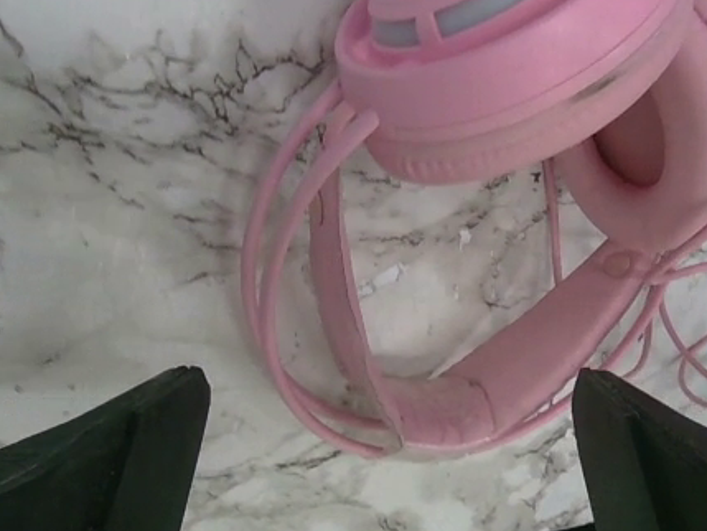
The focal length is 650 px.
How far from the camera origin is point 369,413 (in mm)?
284

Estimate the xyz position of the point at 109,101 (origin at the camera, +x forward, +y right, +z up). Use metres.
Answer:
(0.197, -0.070, 0.047)

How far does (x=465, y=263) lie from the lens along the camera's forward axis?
289 millimetres

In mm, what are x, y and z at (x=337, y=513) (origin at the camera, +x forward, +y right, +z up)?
(297, -8, -115)

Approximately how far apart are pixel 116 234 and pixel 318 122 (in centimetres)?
7.2

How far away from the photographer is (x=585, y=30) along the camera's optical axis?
148 millimetres

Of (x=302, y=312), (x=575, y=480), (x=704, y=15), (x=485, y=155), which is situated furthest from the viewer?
(x=575, y=480)

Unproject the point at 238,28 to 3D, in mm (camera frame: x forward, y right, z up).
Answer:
(209, -35, 74)

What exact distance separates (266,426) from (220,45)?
143 mm

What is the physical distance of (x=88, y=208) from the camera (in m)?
0.203

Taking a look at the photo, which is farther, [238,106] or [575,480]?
[575,480]

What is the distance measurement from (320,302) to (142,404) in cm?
13.5

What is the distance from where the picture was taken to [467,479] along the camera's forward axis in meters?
0.339

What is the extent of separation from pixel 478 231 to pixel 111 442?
211 mm

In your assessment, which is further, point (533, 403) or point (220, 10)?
point (533, 403)

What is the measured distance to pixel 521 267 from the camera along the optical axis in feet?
1.014

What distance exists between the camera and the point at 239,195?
226 millimetres

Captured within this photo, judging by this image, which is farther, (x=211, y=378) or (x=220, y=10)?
(x=211, y=378)

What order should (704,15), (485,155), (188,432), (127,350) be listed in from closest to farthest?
(188,432) < (485,155) < (704,15) < (127,350)

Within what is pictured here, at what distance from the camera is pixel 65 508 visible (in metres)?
0.091

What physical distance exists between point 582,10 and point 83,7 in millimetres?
133

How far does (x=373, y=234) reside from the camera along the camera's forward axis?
25.9 cm

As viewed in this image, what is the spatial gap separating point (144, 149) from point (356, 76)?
0.235 feet
